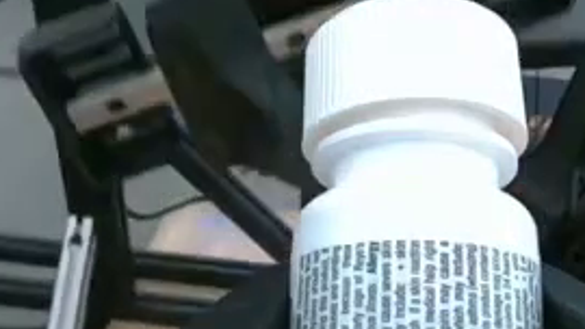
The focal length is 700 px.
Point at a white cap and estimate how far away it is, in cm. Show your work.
Location: (412, 46)
Opposite edges: (305, 76), (518, 74)
Apparent size = √((518 − 305)² + (76 − 74)²) = 213 px
Real size ≈ 3.0 cm
Distance from the camera = focal length × real size ÷ apparent size = 700 × 3.0 ÷ 213 = 9.9 cm
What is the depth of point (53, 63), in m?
0.21
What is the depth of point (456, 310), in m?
0.08
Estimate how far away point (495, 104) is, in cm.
9.1
